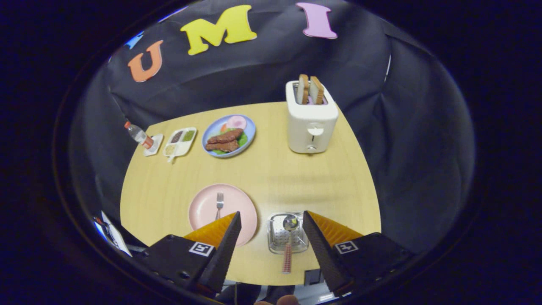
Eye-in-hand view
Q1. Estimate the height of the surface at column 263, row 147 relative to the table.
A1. Around 0.0cm

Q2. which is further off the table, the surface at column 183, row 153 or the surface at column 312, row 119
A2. The surface at column 312, row 119

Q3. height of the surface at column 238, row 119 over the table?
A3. Around 2.7cm

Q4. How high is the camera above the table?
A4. Around 35.4cm

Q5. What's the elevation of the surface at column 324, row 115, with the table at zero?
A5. Around 16.4cm

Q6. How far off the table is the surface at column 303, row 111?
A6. Around 16.4cm

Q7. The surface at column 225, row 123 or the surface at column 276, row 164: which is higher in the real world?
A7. The surface at column 225, row 123

